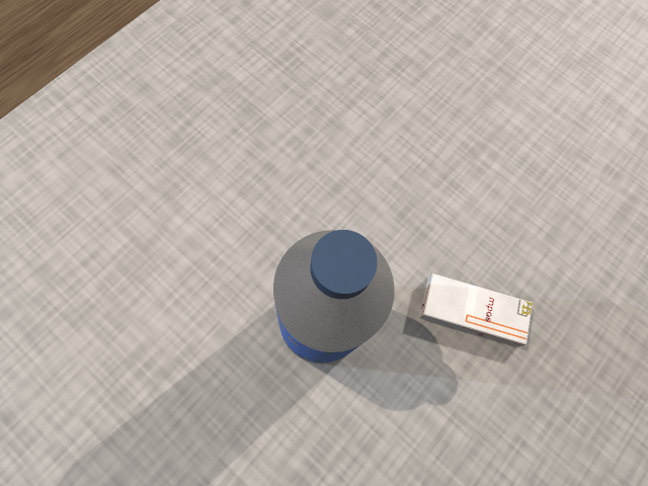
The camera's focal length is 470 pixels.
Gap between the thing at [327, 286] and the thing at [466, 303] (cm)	4.7
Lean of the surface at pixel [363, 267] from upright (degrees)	90
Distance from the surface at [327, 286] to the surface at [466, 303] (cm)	20.9
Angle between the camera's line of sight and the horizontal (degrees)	72
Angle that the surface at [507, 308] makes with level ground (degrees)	0
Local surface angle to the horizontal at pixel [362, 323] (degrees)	60
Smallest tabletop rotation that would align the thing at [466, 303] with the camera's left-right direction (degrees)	16
